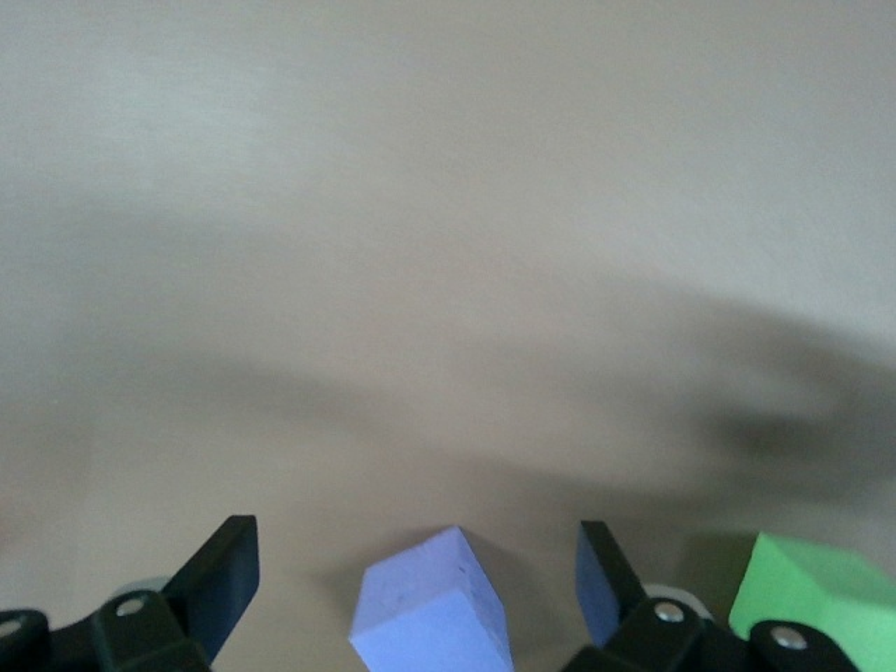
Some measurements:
the green block seen at [819, 587] gripper-relative location - Right 194mm, down 70mm, forward 100mm.
the purple block seen at [430, 612] ahead of fingertips along the tool axis - 87mm.
the purple block seen at [430, 612] height off gripper centerline, wrist view - Down 75mm.
